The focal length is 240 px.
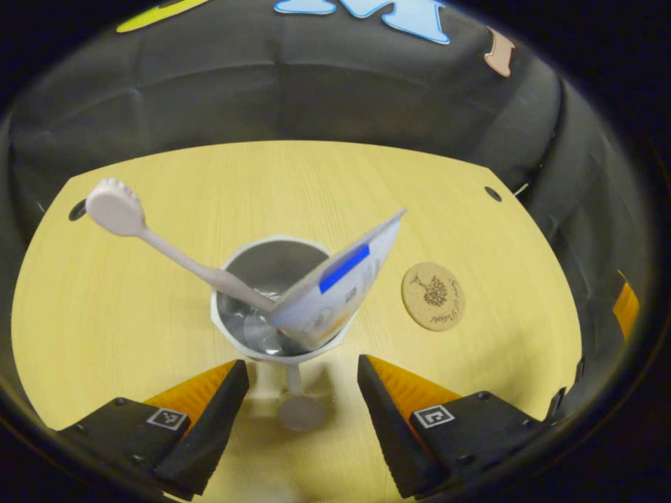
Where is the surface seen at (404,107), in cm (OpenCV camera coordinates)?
(18.0, -38.0, 42.9)

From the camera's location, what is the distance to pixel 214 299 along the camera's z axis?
0.350ft

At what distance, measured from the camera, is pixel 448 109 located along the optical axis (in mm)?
421

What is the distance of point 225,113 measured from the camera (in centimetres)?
36.6

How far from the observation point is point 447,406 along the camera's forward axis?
0.220ft

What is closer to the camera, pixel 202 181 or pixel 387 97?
pixel 202 181

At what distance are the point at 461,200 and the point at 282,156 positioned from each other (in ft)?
1.223

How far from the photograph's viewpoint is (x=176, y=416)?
5.0 cm

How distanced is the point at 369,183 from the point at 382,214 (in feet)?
0.266

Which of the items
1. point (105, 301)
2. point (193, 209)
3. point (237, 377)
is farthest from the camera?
point (193, 209)

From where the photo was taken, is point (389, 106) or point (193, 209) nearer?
point (193, 209)

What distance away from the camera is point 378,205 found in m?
0.348

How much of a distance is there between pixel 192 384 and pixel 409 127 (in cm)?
64.3

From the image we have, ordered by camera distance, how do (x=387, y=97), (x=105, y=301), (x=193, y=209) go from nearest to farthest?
1. (x=105, y=301)
2. (x=193, y=209)
3. (x=387, y=97)

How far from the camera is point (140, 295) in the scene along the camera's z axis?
0.184 m

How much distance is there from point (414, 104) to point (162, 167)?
0.566 m

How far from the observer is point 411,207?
1.197 feet

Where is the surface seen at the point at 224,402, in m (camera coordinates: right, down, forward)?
(-0.052, 0.088, 0.083)

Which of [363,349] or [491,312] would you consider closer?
[363,349]

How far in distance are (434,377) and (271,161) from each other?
0.435 m

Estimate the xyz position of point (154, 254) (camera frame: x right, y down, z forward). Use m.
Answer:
(-0.217, 0.002, 0.216)

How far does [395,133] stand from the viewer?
0.494 m

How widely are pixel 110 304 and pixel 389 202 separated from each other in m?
0.425
